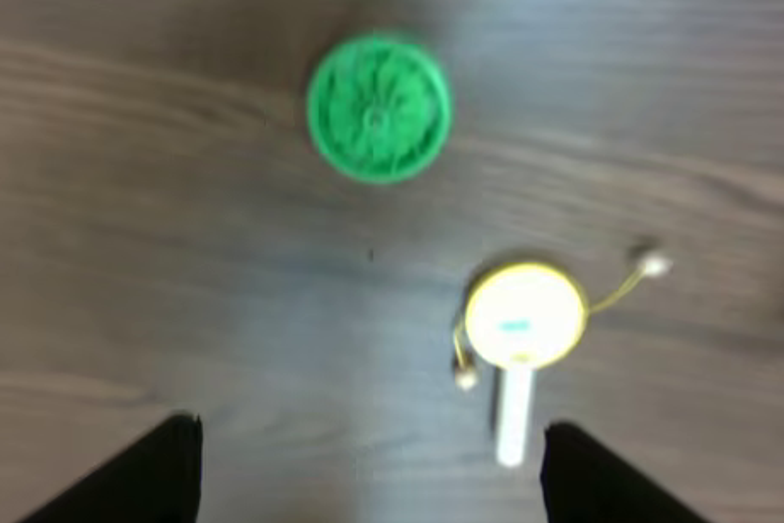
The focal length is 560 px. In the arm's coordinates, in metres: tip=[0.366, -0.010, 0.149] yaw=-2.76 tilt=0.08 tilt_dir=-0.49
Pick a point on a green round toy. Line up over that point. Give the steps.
Green round toy: at (379, 87)
Spot straight below the gripper: (393, 192)
Offset right in the picture ≈ -0.005 m
Offset up in the picture ≈ 0.044 m
Picture right, in the arm's axes = (cos(yaw), sin(yaw)) = (cos(-2.76), sin(-2.76)) = (-0.928, -0.372)
Picture up, in the arm's axes = (-sin(yaw), cos(yaw)) = (0.372, -0.928)
Move = offset right × picture right + offset up × picture up = -0.005 × (-0.928, -0.372) + 0.044 × (0.372, -0.928) = (0.021, -0.039) m
Goal = tip + move = (0.366, -0.010) + (0.021, -0.039) = (0.387, -0.049) m
Distance to move = √(0.021² + (-0.039)²) = 0.044 m
Lined up to begin with (within 0.02 m)? 0.044 ≥ 0.02, so no
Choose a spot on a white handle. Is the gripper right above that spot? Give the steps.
White handle: at (515, 385)
Spot straight below the gripper: (393, 192)
Offset right in the picture ≈ 0.057 m
Offset up in the picture ≈ -0.088 m
Picture right, in the arm's axes = (cos(yaw), sin(yaw)) = (cos(-2.76), sin(-2.76)) = (-0.928, -0.372)
Picture up, in the arm's axes = (-sin(yaw), cos(yaw)) = (0.372, -0.928)
Move = offset right × picture right + offset up × picture up = 0.057 × (-0.928, -0.372) + (-0.088) × (0.372, -0.928) = (-0.086, 0.060) m
Goal = tip + move = (0.366, -0.010) + (-0.086, 0.060) = (0.280, 0.050) m
Distance to move = √((-0.086)² + 0.060²) = 0.105 m
Lined up (within 0.02 m)? 0.105 ≥ 0.02, so no
